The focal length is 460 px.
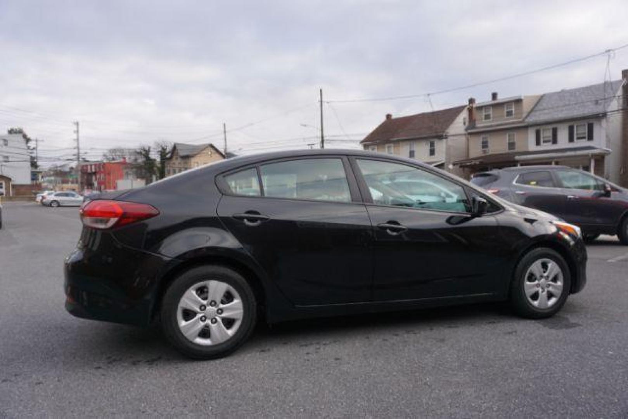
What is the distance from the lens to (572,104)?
107ft

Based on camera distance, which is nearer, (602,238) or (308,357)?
(308,357)

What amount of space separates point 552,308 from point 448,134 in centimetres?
3715

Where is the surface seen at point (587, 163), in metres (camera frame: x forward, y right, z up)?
(30.47, 18.28, 3.10)

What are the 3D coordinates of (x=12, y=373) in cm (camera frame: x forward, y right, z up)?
(317, -210, -114)

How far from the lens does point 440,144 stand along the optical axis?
130 feet

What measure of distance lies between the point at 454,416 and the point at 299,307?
139 cm

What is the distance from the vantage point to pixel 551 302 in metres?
4.13

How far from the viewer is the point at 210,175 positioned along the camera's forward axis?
3537mm

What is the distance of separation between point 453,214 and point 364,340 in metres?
1.31

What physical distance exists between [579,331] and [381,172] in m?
2.11

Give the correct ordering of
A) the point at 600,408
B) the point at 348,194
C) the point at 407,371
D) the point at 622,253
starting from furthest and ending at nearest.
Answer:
1. the point at 622,253
2. the point at 348,194
3. the point at 407,371
4. the point at 600,408

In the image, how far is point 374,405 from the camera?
264 cm

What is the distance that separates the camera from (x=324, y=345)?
360 cm

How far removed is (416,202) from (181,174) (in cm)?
195

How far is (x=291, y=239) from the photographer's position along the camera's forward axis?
11.3ft

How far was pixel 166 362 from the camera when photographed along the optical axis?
3318 mm

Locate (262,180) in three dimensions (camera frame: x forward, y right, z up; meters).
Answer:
(3.61, -0.41, 0.23)

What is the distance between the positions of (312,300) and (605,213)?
7765mm

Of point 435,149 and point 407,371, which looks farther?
point 435,149

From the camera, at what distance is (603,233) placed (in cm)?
897

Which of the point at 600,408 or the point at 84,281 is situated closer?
the point at 600,408

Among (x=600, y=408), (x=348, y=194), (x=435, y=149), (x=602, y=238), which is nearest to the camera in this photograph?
(x=600, y=408)
